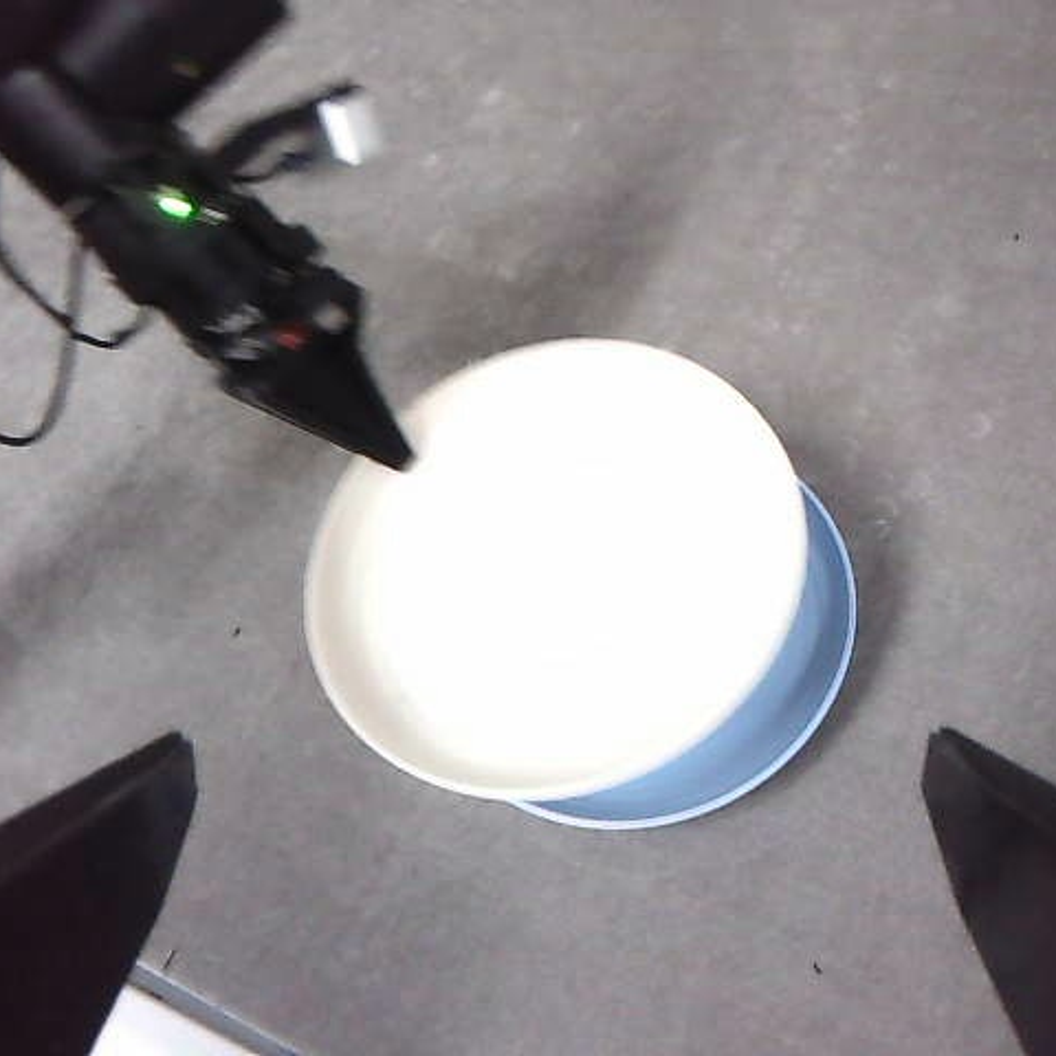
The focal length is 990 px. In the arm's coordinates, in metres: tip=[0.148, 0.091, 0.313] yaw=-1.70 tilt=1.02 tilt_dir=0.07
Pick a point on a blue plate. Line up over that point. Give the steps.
Blue plate: at (771, 738)
Going straight down, the gripper lands: below the image
Error right in the image ~ 0.006 m
Error up in the image ~ 0.118 m
Image right, in the arm's axes = (cos(yaw), sin(yaw)) = (cos(-1.70), sin(-1.70)) = (-0.129, -0.992)
Image up, in the arm's axes = (-sin(yaw), cos(yaw)) = (0.992, -0.129)
Move = error right * image right + error up * image up = 0.006 * (-0.129, -0.992) + 0.118 * (0.992, -0.129) = (0.116, -0.021) m
Goal = tip + move = (0.148, 0.091) + (0.116, -0.021) = (0.264, 0.070) m
Length of the move = sqrt(0.116**2 + (-0.021)**2) = 0.118 m
Lined up before the move (within 0.02 m)? 0.118 >= 0.02, so no
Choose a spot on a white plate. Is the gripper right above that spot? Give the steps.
White plate: at (564, 564)
Going straight down, the gripper lands: below the image
Error right in the image ~ -0.060 m
Error up in the image ~ 0.168 m
Image right, in the arm's axes = (cos(yaw), sin(yaw)) = (cos(-1.70), sin(-1.70)) = (-0.129, -0.992)
Image up, in the arm's axes = (-sin(yaw), cos(yaw)) = (0.992, -0.129)
Move = error right * image right + error up * image up = -0.060 * (-0.129, -0.992) + 0.168 * (0.992, -0.129) = (0.174, 0.038) m
Goal = tip + move = (0.148, 0.091) + (0.174, 0.038) = (0.322, 0.129) m
Length of the move = sqrt(0.174**2 + 0.038**2) = 0.178 m
Lined up (within 0.02 m)? 0.178 >= 0.02, so no
